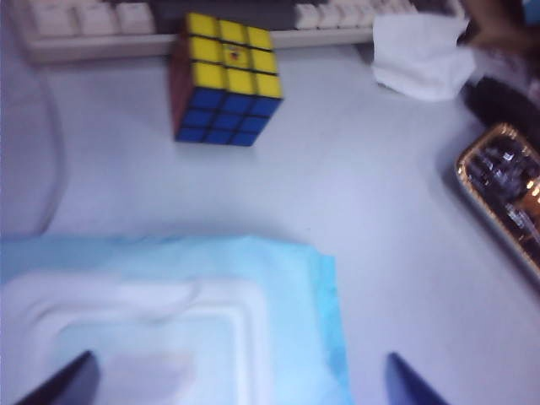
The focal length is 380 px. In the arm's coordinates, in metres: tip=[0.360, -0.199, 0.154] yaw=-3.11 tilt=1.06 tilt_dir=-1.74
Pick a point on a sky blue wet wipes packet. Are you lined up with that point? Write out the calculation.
Sky blue wet wipes packet: at (169, 337)
Where the gripper would land if lowered vertically: (185, 383)
Error right in the picture: about -0.009 m
Error up in the picture: about 0.016 m
Picture right, in the arm's axes = (cos(yaw), sin(yaw)) = (cos(-3.11), sin(-3.11)) = (-1.000, -0.032)
Picture up, in the arm's axes = (-sin(yaw), cos(yaw)) = (0.032, -1.000)
Move = error right * picture right + error up * picture up = -0.009 * (-1.000, -0.032) + 0.016 * (0.032, -1.000) = (0.010, -0.016) m
Goal = tip + move = (0.360, -0.199) + (0.010, -0.016) = (0.370, -0.215) m
Distance to move = sqrt(0.010^2 + (-0.016)^2) = 0.019 m
Lined up (within 0.02 m)? 0.019 < 0.02, so yes
